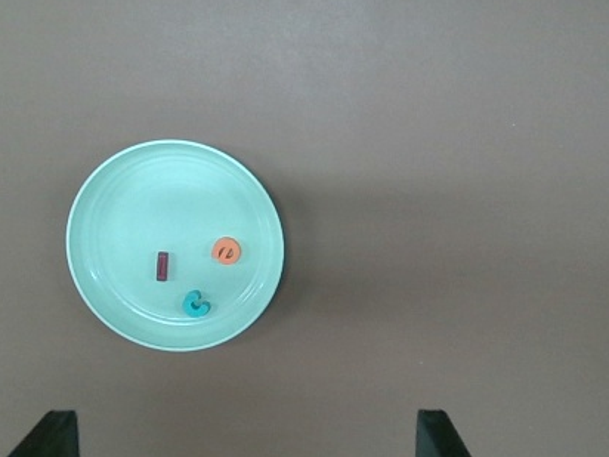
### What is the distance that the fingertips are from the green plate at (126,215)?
39.8 cm

